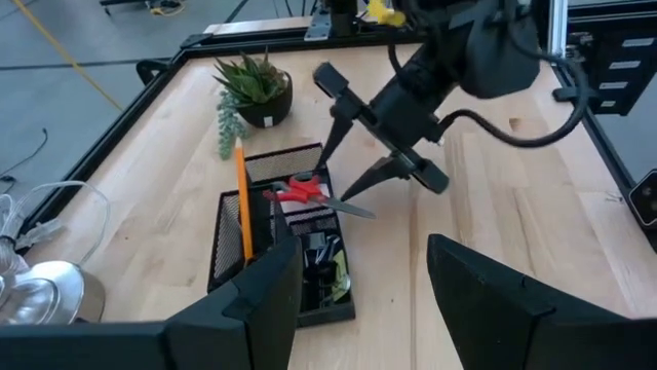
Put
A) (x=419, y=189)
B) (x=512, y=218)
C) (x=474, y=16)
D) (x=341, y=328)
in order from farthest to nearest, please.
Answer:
1. (x=419, y=189)
2. (x=512, y=218)
3. (x=341, y=328)
4. (x=474, y=16)

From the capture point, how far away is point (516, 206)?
373 mm

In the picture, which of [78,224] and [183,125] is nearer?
[78,224]

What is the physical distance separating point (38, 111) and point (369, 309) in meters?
3.216

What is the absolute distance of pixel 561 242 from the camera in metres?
0.338

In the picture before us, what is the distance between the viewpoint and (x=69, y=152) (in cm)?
209.4

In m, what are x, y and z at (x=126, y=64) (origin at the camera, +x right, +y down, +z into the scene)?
(-1.753, -1.062, 2.825)

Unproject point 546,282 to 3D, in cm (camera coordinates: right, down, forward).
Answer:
(20.5, 8.9, 31.3)

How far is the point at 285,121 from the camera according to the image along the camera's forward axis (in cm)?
54.0

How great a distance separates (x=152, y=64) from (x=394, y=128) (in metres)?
0.606

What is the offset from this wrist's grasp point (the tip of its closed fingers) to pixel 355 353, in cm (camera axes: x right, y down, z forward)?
(1.2, 12.8, 18.7)

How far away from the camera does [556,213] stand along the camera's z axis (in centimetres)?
36.0

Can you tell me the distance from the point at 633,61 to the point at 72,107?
124.09 inches

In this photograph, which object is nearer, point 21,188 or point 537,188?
point 537,188

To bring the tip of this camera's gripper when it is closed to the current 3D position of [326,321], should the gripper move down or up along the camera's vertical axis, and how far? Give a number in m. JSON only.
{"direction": "down", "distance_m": 0.104}

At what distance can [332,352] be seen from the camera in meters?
0.300

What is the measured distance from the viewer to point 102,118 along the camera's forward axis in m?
2.307

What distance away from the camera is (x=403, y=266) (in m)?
0.345

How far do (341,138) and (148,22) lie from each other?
12.975 ft

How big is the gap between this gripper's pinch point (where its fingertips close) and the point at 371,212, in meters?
0.287

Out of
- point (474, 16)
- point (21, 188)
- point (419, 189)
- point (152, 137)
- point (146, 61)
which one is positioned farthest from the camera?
point (21, 188)

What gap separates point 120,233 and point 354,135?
345 millimetres

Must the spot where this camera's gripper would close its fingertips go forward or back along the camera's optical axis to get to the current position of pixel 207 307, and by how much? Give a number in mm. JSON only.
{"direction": "back", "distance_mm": 47}

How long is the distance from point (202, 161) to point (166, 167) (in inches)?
2.24

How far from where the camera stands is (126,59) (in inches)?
113.17

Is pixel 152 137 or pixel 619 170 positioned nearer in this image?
pixel 619 170

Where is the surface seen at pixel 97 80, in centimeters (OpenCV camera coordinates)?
(-192.4, -88.3, 270.4)
